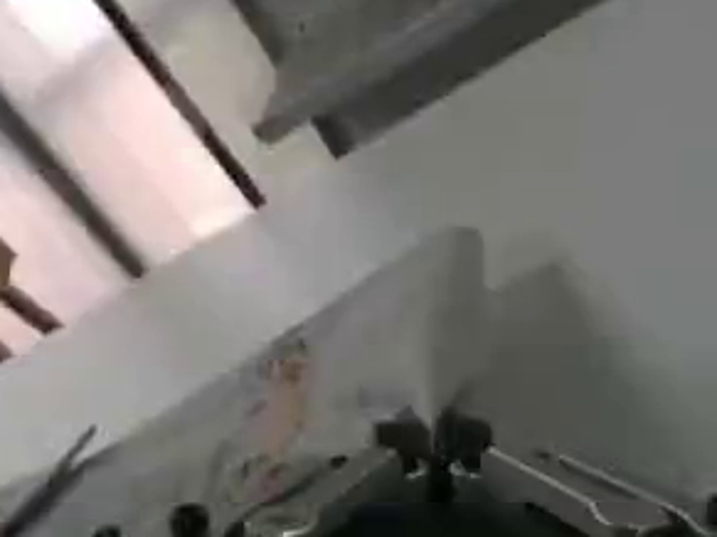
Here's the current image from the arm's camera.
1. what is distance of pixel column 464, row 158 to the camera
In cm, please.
It's roughly 48.5 cm from the lens.
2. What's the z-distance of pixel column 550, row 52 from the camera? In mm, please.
537 mm from the camera.
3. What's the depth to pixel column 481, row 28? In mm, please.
Its depth is about 1415 mm.
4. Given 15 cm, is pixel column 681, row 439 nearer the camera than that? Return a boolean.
false
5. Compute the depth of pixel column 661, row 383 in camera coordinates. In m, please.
The camera is 0.253 m from pixel column 661, row 383.
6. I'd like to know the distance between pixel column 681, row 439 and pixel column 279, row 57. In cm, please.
About 136.7 cm apart.
